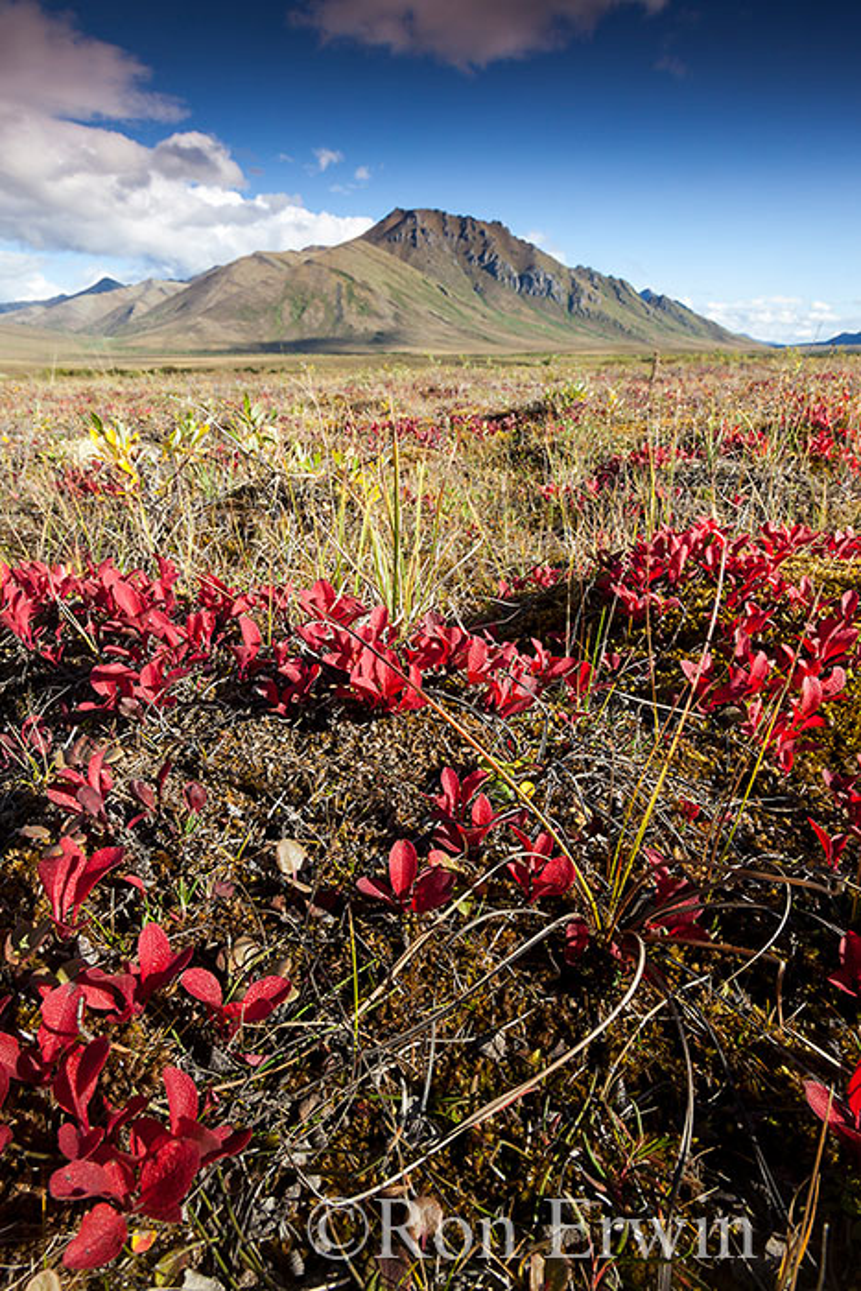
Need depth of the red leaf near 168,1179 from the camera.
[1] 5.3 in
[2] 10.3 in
[2]
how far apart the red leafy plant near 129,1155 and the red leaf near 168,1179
0.7 in
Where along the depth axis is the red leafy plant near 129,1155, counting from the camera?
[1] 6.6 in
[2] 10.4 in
[2]
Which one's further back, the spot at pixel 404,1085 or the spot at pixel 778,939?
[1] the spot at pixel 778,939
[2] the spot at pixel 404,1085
[1]
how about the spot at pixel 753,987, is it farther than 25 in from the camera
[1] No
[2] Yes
[1]
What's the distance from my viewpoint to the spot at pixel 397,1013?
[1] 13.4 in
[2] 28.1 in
[1]
